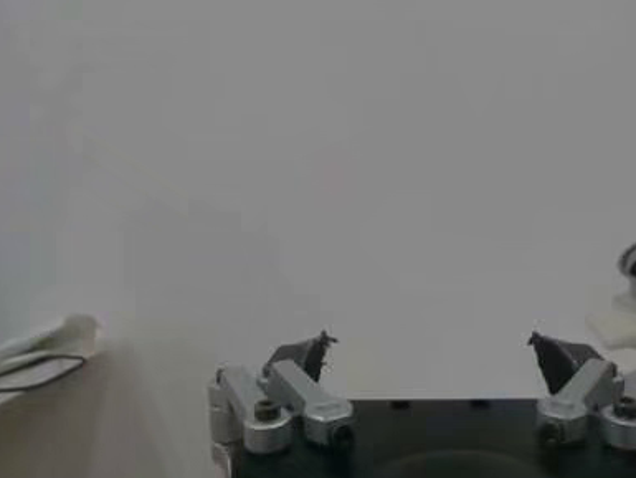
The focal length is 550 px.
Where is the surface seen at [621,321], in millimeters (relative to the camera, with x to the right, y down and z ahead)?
(214, 59, 358)

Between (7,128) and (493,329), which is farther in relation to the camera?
(7,128)

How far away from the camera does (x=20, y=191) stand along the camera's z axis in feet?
2.548

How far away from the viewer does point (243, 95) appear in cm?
68.7

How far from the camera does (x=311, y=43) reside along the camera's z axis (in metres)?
0.661

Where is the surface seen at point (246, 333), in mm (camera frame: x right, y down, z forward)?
(-87, 120, 724)

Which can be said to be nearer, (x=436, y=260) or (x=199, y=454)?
(x=436, y=260)

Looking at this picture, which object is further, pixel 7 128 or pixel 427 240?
pixel 7 128

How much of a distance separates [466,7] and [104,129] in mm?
476

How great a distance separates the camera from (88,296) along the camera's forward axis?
76.9 centimetres

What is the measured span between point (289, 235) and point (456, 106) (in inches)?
10.18

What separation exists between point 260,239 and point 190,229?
0.299 ft

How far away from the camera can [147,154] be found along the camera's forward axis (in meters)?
0.725

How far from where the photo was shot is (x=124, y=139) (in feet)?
2.394

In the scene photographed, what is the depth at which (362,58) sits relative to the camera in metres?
0.649

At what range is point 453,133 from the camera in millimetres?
635

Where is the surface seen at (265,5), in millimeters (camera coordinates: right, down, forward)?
(-61, -282, 669)

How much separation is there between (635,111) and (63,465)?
87.1 cm

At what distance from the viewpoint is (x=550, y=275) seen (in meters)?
0.630

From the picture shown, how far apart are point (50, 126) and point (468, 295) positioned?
0.576 meters

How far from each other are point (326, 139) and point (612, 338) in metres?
0.416
